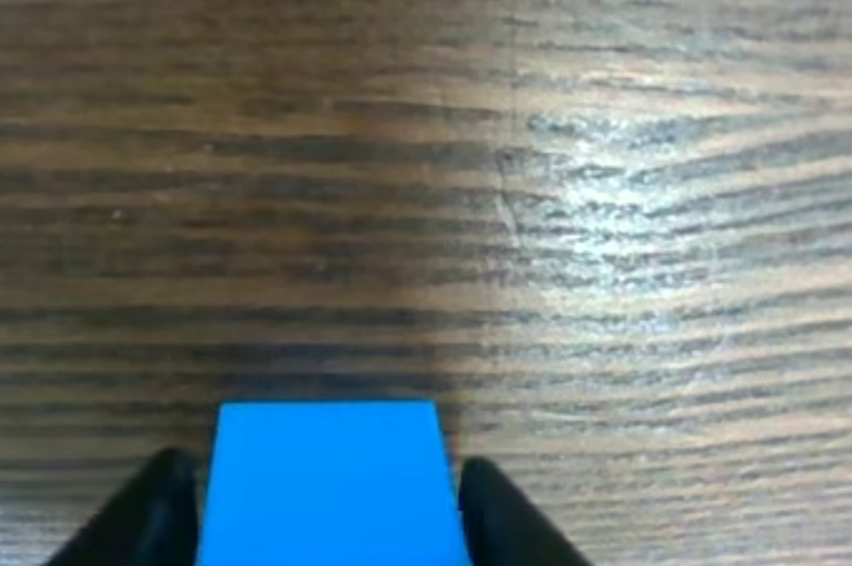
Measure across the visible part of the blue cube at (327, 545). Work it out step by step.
Actual size ≈ 2.4 cm
Endpoints: (201, 545), (464, 545)
Size in the image = 464 − 201 = 263 px
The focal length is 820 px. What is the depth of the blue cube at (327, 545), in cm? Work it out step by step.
Depth = focal length × actual size ÷ size in the image = 820 × 2.4 ÷ 263 = 7.5 cm
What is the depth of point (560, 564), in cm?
7.0
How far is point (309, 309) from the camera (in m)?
0.092
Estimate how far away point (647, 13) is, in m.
0.080
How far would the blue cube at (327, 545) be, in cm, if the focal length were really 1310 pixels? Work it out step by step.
Depth = focal length × actual size ÷ size in the image = 1310 × 2.4 ÷ 263 = 12.0 cm
